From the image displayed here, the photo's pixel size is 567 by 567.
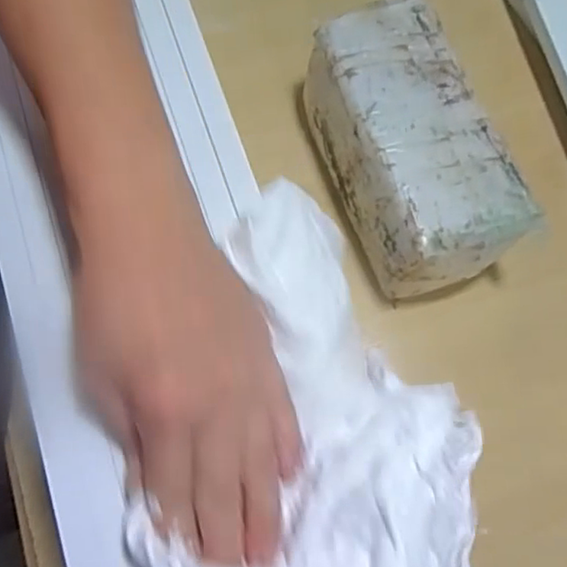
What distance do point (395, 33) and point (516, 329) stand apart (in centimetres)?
25.4

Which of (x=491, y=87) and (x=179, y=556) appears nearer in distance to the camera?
(x=179, y=556)

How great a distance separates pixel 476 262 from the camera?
44.1 cm

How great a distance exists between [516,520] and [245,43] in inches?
18.48

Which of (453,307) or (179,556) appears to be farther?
(453,307)

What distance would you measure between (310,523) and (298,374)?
2.53 inches

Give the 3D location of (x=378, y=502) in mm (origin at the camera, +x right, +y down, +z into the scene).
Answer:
(37, 87, 236)

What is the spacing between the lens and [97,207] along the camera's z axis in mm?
231

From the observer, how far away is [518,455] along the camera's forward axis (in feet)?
1.45

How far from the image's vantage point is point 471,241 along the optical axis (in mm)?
423

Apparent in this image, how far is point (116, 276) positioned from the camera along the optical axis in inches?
8.86

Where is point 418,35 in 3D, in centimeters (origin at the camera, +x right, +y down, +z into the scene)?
(10.4, -19.2, 47.1)

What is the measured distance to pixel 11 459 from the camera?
44.3 cm

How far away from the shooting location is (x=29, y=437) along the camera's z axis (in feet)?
1.47

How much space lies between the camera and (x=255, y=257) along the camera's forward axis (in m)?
0.27

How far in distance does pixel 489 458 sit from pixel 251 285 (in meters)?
0.27

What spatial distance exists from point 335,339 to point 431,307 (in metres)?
0.24

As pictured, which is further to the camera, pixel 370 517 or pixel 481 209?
pixel 481 209

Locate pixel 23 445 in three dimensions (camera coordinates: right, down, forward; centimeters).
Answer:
(-20.4, 12.7, 44.5)

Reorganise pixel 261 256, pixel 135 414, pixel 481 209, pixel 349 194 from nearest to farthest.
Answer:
1. pixel 135 414
2. pixel 261 256
3. pixel 481 209
4. pixel 349 194

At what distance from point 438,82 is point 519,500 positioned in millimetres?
315

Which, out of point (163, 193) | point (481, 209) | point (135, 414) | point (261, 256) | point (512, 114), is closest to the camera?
point (135, 414)

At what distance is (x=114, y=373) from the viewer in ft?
0.71
